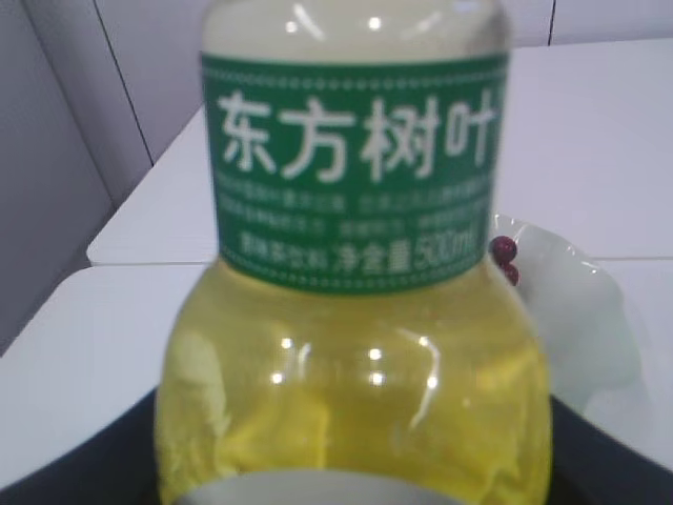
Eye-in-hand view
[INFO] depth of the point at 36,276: 36.6 inches
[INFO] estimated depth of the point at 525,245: 15.5 inches
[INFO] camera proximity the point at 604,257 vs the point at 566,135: The point at 604,257
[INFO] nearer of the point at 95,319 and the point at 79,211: The point at 95,319
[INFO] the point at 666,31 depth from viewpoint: 34.1 inches
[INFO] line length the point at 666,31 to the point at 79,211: 44.6 inches
